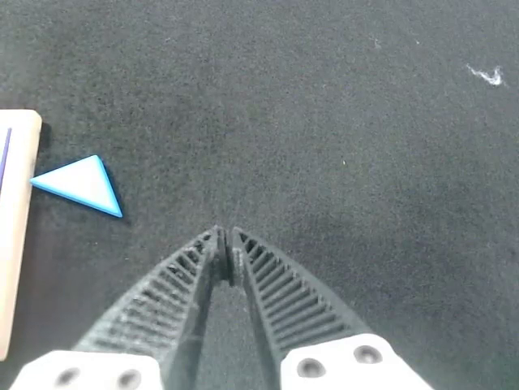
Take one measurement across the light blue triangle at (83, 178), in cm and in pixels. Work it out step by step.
Physical size ≈ 2.4 cm
Opposite edges: (75, 202), (91, 156)
Size in the image = √((91 − 75)² + (202 − 156)²) = 49 px
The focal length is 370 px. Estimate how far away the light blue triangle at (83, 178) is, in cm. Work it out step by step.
Depth = focal length × physical size ÷ size in the image = 370 × 2.4 ÷ 49 = 18.1 cm
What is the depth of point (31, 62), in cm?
21.0
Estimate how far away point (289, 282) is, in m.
0.105
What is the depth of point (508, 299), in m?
0.183
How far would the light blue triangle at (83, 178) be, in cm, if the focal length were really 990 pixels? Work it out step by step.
Depth = focal length × physical size ÷ size in the image = 990 × 2.4 ÷ 49 = 48.5 cm
